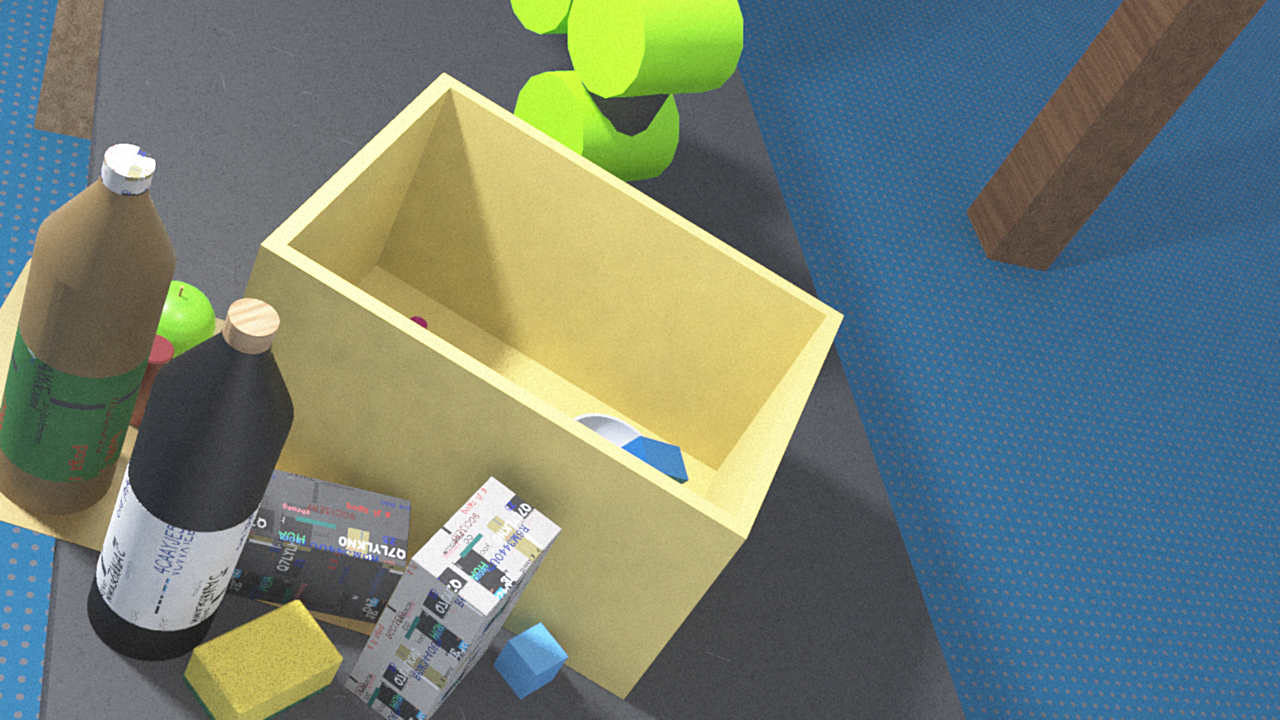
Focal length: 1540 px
The sponge at (263,666) closer than 0.7 m to the lens? Answer yes or no.
No.

At what distance from the camera does pixel (1155,476) appear? Roughly is fine.
3.4 m.

Compute the norm of the vector from the box at (324,548) to the bottle at (84,339). Roughly is fine.
0.2 m.

